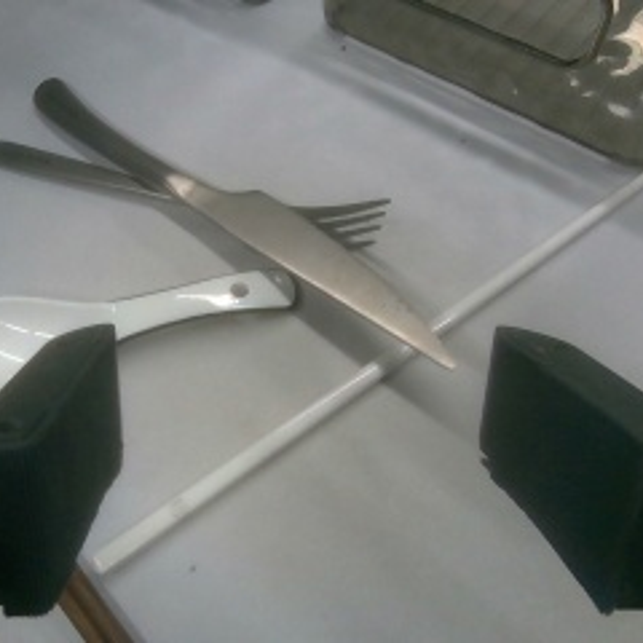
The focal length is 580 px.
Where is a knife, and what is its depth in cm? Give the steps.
Pixel: (255, 218)
Edge pixels: (239, 237), (264, 196)
Apparent span = √((264 − 239)² + (237 − 196)²) = 48 px
True span ≈ 1.8 cm
Distance = focal length × true span / apparent span = 580 × 1.8 / 48 = 21.8 cm
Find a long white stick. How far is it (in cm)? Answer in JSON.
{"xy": [148, 529], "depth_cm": 18.8}
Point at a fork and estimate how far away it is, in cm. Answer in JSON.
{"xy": [341, 221], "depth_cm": 22.0}
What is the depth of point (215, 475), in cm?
19.1
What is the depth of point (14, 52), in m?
0.298
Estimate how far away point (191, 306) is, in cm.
20.4
